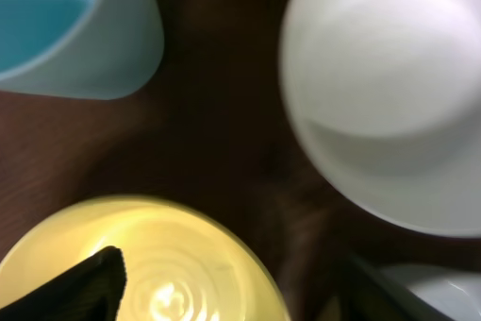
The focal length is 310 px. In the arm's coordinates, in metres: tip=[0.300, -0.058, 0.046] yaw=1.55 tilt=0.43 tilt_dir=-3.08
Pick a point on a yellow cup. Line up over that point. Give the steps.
Yellow cup: pixel (201, 290)
Where the gripper would land: (230, 234)
Gap right in the image: about -0.015 m
Gap up in the image: about -0.029 m
Image right, in the arm's axes = (cos(yaw), sin(yaw)) = (cos(1.55), sin(1.55)) = (0.021, 1.000)
Image up, in the arm's axes = (-sin(yaw), cos(yaw)) = (-1.000, 0.021)
Move = gap right * image right + gap up * image up = -0.015 * (0.021, 1.000) + (-0.029) * (-1.000, 0.021) = (0.029, -0.016) m
New position = tip + move = (0.300, -0.058) + (0.029, -0.016) = (0.329, -0.074) m
Length of the move = sqrt(0.029^2 + (-0.016)^2) = 0.033 m
Lined up before the move (within 0.02 m)? 0.033 >= 0.02, so no
